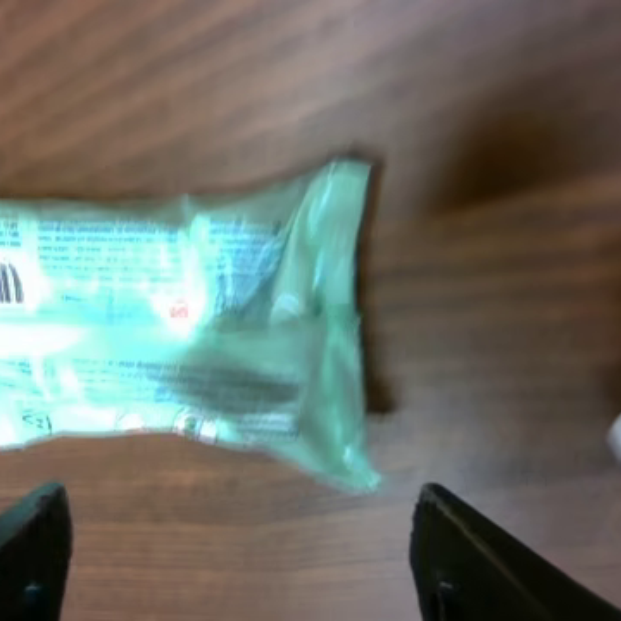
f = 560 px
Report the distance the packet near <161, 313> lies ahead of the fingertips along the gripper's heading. around 63 mm
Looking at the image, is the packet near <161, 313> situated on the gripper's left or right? left
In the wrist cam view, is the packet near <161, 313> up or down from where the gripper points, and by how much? 8 mm up
